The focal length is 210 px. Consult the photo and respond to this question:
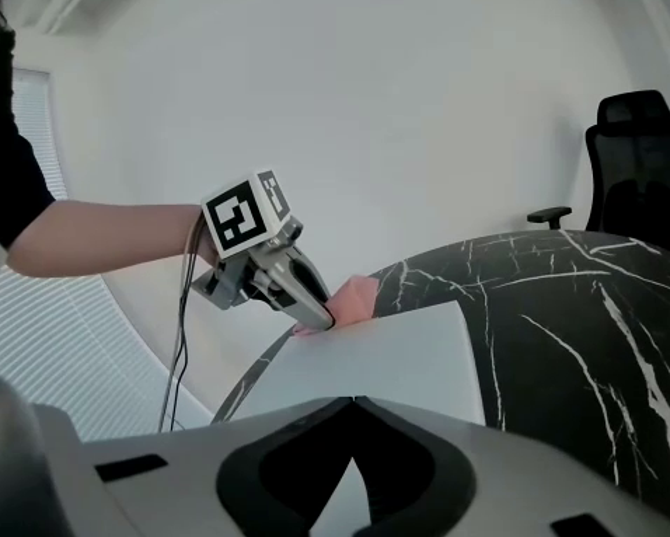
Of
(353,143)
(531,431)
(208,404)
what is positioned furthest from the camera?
(208,404)

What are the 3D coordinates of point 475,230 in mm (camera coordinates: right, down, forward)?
(552, -164, 733)

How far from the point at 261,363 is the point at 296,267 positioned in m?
0.25

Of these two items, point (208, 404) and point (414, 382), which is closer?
point (414, 382)

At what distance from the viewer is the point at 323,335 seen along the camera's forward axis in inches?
10.40

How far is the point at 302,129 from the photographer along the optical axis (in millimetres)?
706

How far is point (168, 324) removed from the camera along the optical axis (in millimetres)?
838

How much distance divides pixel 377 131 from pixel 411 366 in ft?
2.55

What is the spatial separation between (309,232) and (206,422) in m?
0.97

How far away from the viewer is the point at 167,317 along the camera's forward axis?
847 millimetres

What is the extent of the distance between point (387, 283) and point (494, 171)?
67.5cm

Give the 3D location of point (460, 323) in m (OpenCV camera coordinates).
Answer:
(0.112, 0.048, 0.166)

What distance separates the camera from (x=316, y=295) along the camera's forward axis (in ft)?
0.90

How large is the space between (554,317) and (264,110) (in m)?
0.98

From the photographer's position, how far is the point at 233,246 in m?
0.20

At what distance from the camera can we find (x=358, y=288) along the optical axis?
0.801 ft

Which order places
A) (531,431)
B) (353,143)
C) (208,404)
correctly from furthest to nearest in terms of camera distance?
1. (208,404)
2. (353,143)
3. (531,431)

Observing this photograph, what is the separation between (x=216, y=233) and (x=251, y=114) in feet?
2.53

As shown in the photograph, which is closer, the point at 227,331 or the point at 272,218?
the point at 272,218

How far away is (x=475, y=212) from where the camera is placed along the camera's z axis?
0.71 meters

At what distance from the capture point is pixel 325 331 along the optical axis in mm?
271

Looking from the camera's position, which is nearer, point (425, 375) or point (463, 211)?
point (425, 375)

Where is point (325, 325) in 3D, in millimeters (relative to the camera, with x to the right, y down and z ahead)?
(-12, 70, 251)
